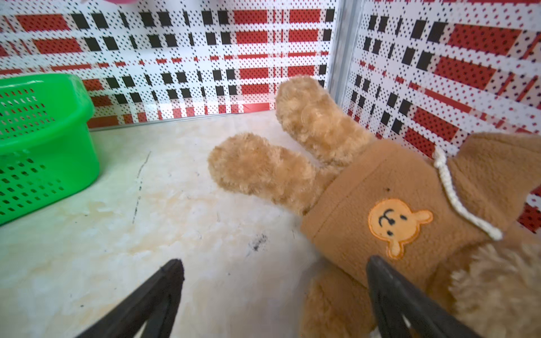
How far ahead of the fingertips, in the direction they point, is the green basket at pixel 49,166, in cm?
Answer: Approx. 13.6 centimeters
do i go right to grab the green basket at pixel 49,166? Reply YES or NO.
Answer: NO
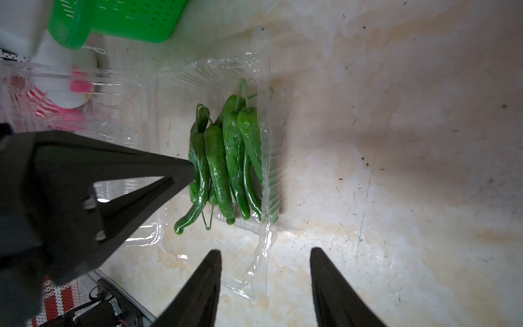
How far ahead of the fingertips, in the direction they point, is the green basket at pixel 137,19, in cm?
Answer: Approx. 17.0 centimeters
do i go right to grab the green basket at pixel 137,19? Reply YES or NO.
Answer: NO
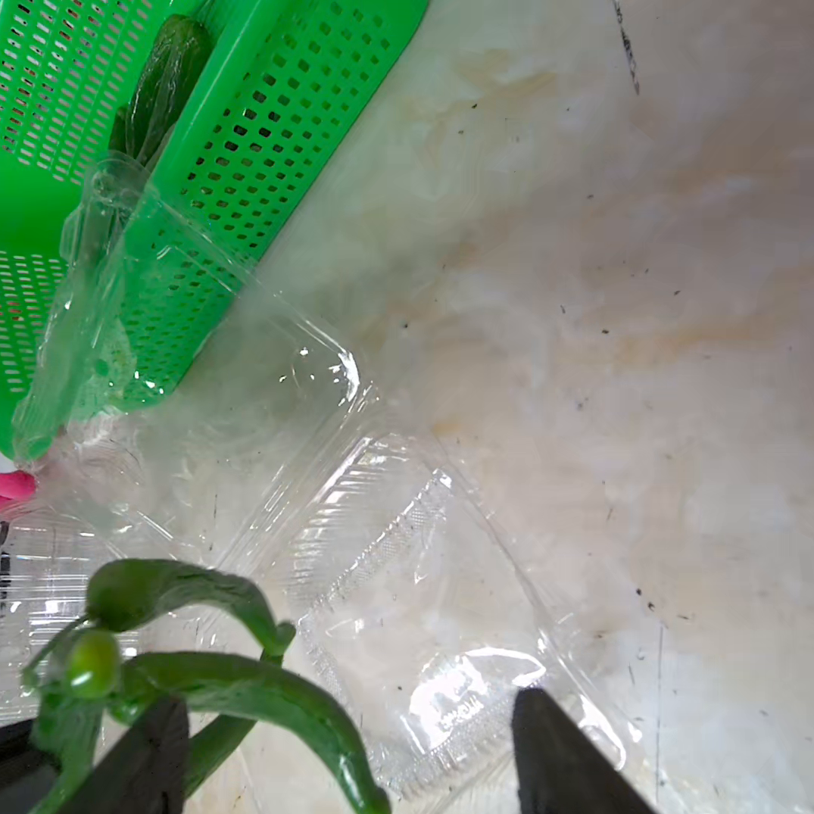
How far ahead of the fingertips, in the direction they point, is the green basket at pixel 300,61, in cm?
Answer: Approx. 18.9 centimeters
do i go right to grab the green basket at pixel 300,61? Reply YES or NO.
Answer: NO
